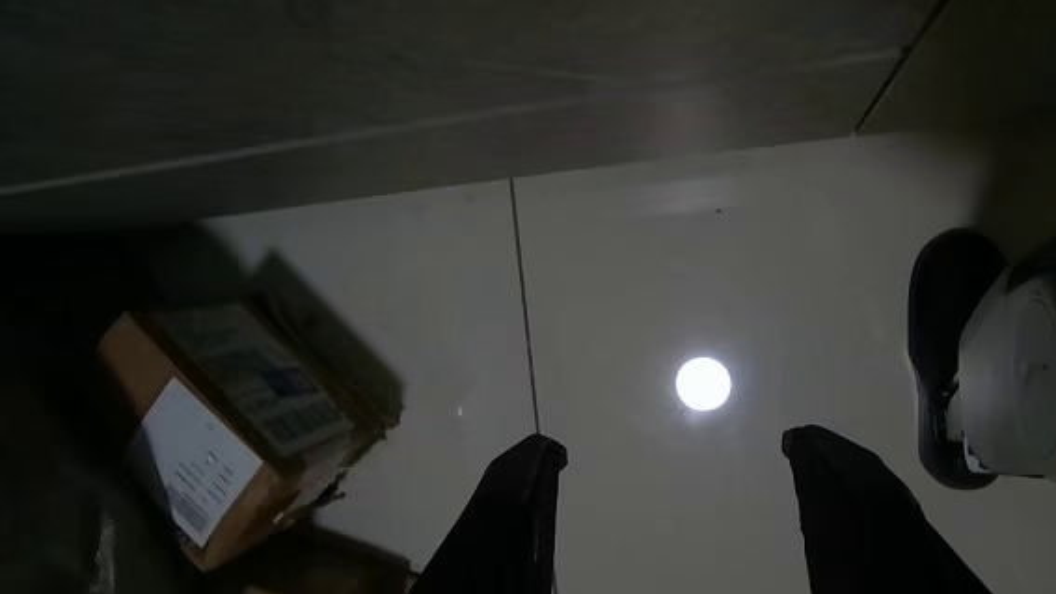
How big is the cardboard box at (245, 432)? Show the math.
True size ~ 20.6 cm
Opposite edges: (166, 312), (301, 517)
Size in pixels = sqrt((301 - 166)**2 + (517 - 312)**2) = 245 px
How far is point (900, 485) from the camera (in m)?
0.09
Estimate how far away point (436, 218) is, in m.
0.68
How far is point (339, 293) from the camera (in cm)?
72.6
